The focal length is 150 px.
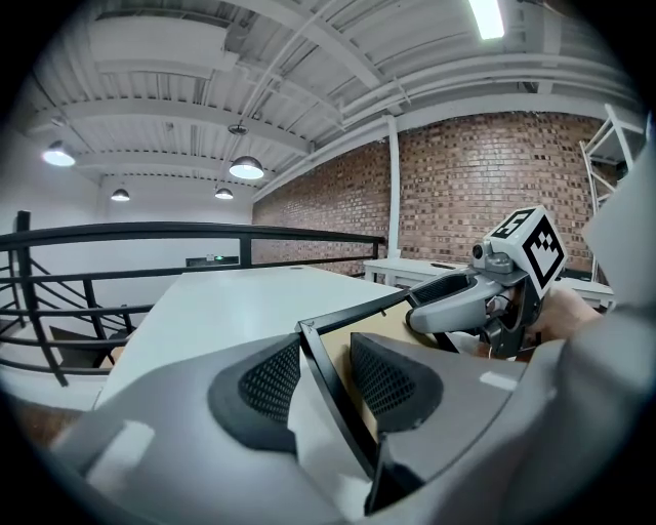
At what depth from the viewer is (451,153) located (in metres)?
1.223

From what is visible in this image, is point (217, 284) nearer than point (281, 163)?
Yes

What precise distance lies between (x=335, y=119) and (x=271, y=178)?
3.155 meters

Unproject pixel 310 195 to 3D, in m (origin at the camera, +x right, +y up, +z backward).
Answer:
(-0.361, 1.296, -3.001)

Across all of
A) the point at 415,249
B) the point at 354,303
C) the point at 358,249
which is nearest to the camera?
the point at 354,303

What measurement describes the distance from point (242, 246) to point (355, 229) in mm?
1758

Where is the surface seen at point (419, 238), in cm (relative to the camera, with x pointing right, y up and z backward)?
(103.1, 23.2, -158.2)

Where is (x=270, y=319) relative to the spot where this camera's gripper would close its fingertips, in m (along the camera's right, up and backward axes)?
(-0.109, -0.053, -0.142)

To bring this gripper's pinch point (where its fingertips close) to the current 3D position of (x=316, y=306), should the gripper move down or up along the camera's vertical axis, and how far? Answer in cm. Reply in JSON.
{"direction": "down", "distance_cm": 4.8}

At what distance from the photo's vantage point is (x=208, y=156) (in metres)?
2.868

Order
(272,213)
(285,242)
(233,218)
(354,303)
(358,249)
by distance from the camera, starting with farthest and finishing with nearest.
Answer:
(233,218), (272,213), (285,242), (358,249), (354,303)

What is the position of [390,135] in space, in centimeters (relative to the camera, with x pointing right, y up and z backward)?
(78.9, 156.7, -158.2)

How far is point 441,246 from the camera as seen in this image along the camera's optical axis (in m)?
1.419

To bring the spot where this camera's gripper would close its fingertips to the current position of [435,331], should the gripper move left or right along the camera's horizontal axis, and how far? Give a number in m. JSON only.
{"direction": "right", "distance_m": 0.096}

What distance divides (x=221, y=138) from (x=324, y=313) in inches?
156.18

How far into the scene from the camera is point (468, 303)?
0.107 meters

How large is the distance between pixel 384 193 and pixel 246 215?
5126mm

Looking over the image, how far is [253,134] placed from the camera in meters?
2.072

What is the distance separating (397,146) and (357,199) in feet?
3.003

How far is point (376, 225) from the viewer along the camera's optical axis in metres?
2.008

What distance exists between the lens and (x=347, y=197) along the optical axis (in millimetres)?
2333

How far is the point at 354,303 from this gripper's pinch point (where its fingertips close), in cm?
24.2

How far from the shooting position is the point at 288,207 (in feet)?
11.814

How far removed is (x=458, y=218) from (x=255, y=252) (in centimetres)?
551.8

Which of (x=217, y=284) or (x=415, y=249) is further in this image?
(x=415, y=249)

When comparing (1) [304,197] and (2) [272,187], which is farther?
(2) [272,187]

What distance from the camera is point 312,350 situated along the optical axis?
0.327ft
